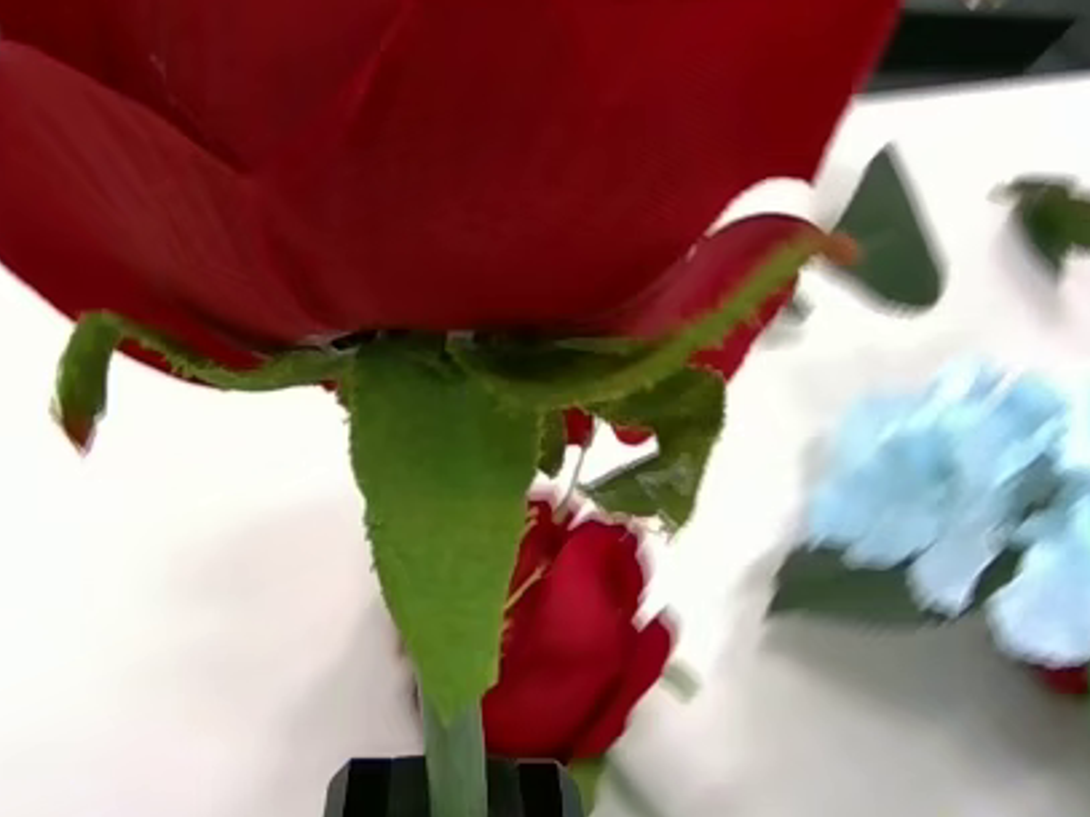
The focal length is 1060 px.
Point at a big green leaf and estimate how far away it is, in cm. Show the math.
Pixel: (895, 255)
Edges: (859, 182), (908, 307)
Span in the image = sqrt((908 - 859)^2 + (307 - 182)^2) = 134 px
Physical span: about 7.2 cm
Distance = focal length * physical span / span in the image = 1060 * 7.2 / 134 = 57.0 cm
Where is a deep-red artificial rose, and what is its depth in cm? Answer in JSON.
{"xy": [574, 649], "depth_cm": 28.7}
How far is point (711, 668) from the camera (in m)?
0.379
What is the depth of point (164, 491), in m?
0.345
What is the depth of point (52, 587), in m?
0.314
